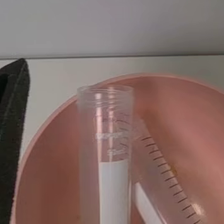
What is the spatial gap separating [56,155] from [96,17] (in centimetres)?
10.8

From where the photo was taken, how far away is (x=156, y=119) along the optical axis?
0.261 m

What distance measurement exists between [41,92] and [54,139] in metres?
0.098

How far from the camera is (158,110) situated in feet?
0.842

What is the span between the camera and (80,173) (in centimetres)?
25.6

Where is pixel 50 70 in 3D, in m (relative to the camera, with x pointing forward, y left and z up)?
(0.330, 0.050, 0.034)

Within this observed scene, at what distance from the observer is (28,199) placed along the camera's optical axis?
216mm

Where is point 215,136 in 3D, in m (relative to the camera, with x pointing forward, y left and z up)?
(0.253, -0.064, -0.015)

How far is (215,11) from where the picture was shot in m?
0.287

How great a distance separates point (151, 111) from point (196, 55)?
100mm

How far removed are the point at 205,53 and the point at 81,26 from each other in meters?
0.107

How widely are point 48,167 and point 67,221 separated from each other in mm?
39

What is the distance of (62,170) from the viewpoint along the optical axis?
247mm

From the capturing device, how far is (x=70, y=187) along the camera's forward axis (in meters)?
0.256

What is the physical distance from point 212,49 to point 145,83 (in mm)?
114

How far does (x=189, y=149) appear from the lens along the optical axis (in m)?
0.269

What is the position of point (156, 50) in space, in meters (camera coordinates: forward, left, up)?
(0.329, -0.037, 0.050)

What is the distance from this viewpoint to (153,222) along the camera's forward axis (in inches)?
9.09
